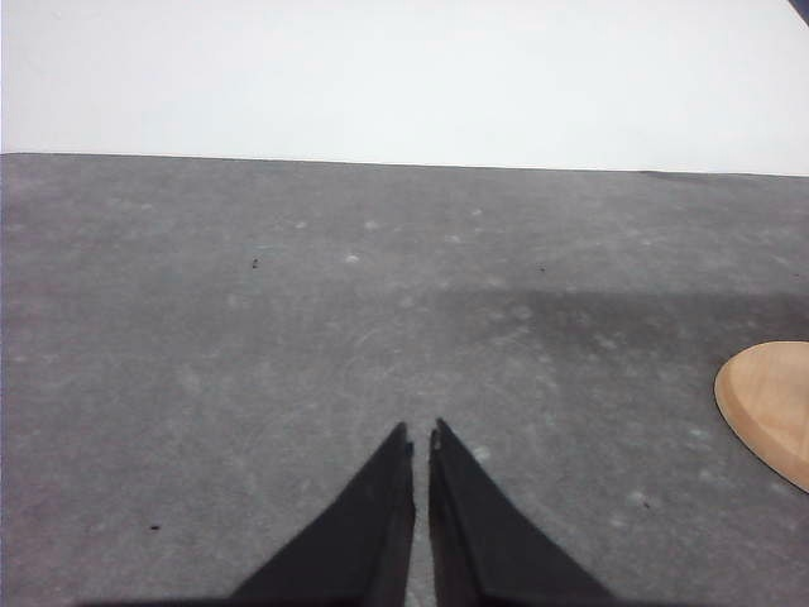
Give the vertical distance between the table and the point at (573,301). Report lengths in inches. Its height is 0.0 in.
